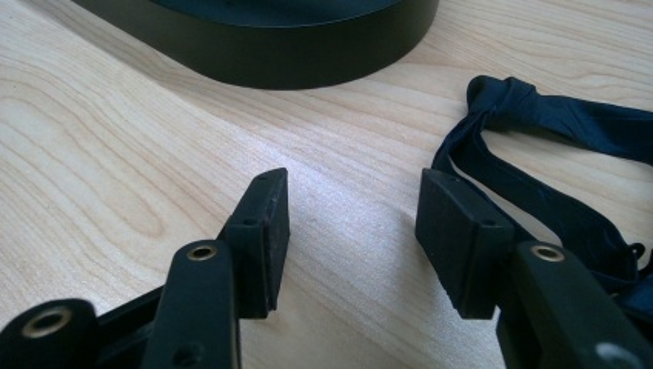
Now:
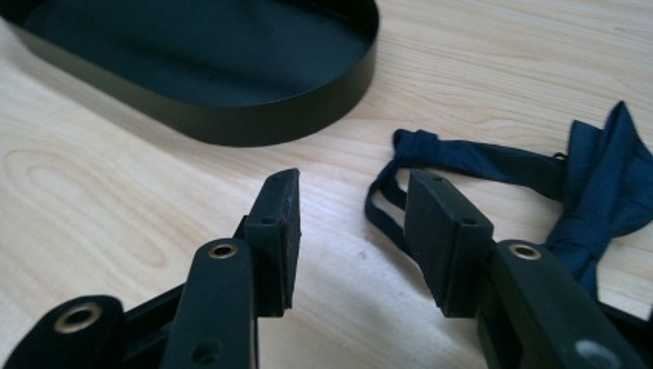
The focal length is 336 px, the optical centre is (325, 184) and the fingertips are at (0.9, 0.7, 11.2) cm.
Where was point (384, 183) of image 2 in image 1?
[456, 147]
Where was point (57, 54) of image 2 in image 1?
out of view
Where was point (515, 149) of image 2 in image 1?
[641, 111]
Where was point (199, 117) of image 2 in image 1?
[209, 42]
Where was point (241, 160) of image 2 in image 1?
[266, 106]
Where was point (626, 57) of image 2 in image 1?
out of view
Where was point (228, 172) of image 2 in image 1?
[249, 120]
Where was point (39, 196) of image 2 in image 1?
[4, 134]
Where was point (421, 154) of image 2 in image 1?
[512, 110]
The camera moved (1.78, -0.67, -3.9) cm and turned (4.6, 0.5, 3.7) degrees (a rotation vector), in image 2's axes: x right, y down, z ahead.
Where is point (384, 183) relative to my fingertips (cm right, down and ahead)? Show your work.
In image 1: (456, 147)
Lens distortion: small
Without the rotation = (456, 147) rotated by (-4.6, -0.5, -3.7) degrees = (450, 166)
Disparity in x = 450 - 384 = 66 px
Pixels from centre = 450 - 325 = 125 px
Depth = (focal length × move right - pixels from centre × move ahead) / disparity = (336 × 1.78 - 125 × (-3.9)) / 66 = (598.08 - (-487.5)) / 66 = 1085.58 / 66 = 16.4 cm
Right of the camera = (x - centre x) × depth / focal length = (384 - 325) × 16.4 / 336 = 2.9 cm
Down from the camera = (y - centre y) × depth / focal length = (183 - 184) × 16.4 / 336 = 0.0 cm
Offset = (right, down, depth) - fingertips = (2.9, 0.0, 16.4) - (0.9, 0.7, 11.2) = (2.0, -0.7, 5.2) cm
Would closing now pinch that exact spot? no
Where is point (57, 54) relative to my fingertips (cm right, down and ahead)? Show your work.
In image 1: out of view, so can't triangulate
Depth ≈ 20.4 cm
Right of the camera ≈ -16.5 cm
Down from the camera ≈ -8.0 cm
Offset = (right, down, depth) - fingertips = (-16.5, -8.0, 20.4) - (0.9, 0.7, 11.2) = (-17.4, -8.7, 9.2) cm
Would closing now pinch that exact spot? no
